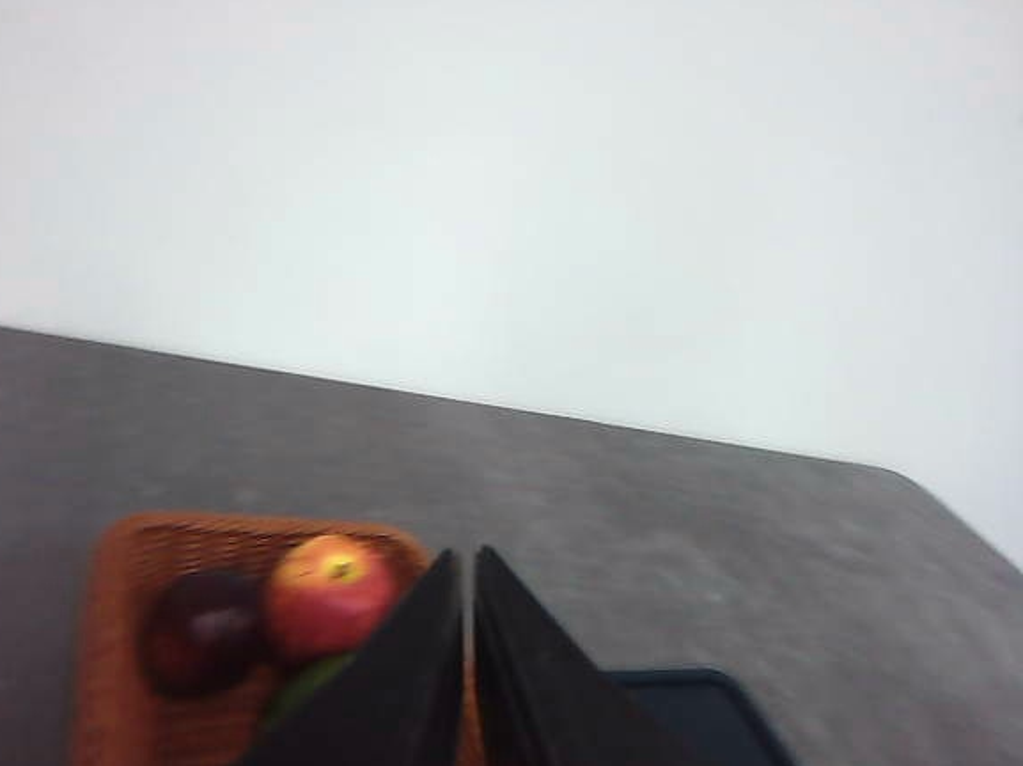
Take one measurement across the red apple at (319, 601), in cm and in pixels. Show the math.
True size: about 7.4 cm
Opposite edges: (275, 646), (372, 550)
Apparent size = sqrt((372 - 275)^2 + (646 - 550)^2) = 136 px
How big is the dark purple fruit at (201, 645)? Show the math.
True size: about 6.2 cm
Opposite edges: (194, 574), (207, 694)
Apparent size = sqrt((207 - 194)^2 + (694 - 574)^2) = 121 px
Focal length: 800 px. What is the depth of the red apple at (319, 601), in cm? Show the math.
Distance from the camera = focal length * true size / apparent size = 800 * 7.4 / 136 = 43.5 cm
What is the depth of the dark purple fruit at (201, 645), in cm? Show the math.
Distance from the camera = focal length * true size / apparent size = 800 * 6.2 / 121 = 41.0 cm
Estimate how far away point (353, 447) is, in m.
0.72
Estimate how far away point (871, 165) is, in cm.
86.9
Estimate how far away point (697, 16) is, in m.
0.73
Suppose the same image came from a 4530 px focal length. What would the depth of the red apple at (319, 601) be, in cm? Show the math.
Distance from the camera = focal length * true size / apparent size = 4530 * 7.4 / 136 = 246.5 cm
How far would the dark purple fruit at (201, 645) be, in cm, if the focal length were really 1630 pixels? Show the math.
Distance from the camera = focal length * true size / apparent size = 1630 * 6.2 / 121 = 83.5 cm
